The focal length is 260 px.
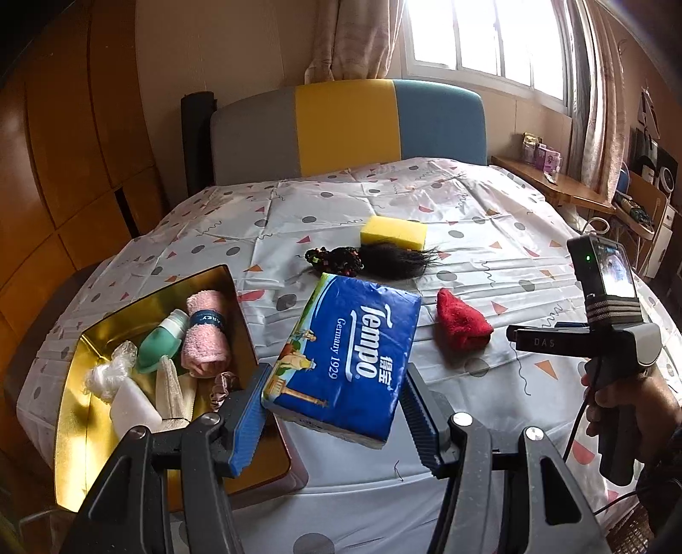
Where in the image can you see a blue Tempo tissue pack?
(345, 358)

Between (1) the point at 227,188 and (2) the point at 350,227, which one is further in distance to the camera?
(1) the point at 227,188

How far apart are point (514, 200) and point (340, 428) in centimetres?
64.4

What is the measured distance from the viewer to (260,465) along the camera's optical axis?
7.01 inches

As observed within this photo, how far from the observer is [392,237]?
1.281ft

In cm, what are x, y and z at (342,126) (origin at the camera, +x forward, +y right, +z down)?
(81.4, 2.7, -62.8)

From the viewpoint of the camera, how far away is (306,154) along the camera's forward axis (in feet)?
2.872

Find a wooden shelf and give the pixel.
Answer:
(554, 183)

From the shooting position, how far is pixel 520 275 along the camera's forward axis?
1.140 ft

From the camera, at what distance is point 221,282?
1.073ft

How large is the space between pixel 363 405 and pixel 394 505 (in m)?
0.137

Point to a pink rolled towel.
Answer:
(204, 333)

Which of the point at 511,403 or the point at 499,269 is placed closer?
the point at 511,403

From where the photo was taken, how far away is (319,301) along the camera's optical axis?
118 mm

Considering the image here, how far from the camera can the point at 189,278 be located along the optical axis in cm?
31.2

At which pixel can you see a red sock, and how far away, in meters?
[462, 326], 0.251 meters

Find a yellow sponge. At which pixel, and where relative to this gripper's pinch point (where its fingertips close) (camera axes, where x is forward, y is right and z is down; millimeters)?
(394, 232), offset (268, 93, -138)

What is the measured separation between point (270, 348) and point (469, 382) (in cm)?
21.4

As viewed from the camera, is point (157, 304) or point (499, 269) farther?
point (499, 269)

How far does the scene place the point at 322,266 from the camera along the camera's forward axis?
0.362 m

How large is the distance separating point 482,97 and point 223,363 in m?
1.501

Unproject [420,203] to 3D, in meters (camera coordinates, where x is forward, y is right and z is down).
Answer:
(0.560, 0.199, -0.219)

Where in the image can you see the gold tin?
(91, 341)
